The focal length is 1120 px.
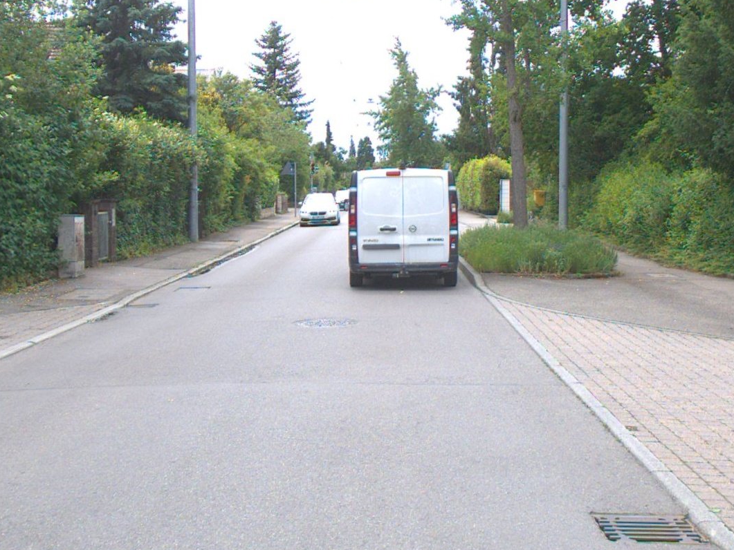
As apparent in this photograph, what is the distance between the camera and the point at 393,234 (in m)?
17.9

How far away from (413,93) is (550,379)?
68.1 m

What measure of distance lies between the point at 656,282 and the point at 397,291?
15.0 ft

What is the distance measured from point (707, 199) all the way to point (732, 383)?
46.5 feet

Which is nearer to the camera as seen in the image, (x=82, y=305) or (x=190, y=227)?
(x=82, y=305)

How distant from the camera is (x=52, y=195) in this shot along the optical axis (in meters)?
20.0

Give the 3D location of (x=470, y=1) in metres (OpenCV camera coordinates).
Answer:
(2.25, -5.68, 23.95)

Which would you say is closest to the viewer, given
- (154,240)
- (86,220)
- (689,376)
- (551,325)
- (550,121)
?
(689,376)

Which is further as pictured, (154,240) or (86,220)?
(154,240)

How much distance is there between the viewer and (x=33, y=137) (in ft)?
61.1

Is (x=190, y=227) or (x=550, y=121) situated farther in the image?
(x=550, y=121)

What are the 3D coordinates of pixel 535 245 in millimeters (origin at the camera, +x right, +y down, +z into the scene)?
(3004, -495, 19848)

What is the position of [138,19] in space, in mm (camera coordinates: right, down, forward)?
(-6716, -7160, 32736)

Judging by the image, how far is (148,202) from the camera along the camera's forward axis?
1141 inches

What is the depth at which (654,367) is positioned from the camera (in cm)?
1076

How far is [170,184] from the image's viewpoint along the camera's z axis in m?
30.3

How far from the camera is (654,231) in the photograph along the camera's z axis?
25.5 m

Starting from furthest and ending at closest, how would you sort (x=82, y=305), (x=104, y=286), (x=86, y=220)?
(x=86, y=220), (x=104, y=286), (x=82, y=305)

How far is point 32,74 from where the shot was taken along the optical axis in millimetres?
19218

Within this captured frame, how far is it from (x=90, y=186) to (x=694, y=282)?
12388 millimetres

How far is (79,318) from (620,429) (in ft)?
30.9

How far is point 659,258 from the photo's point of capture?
80.7ft

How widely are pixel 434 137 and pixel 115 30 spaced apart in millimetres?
44732
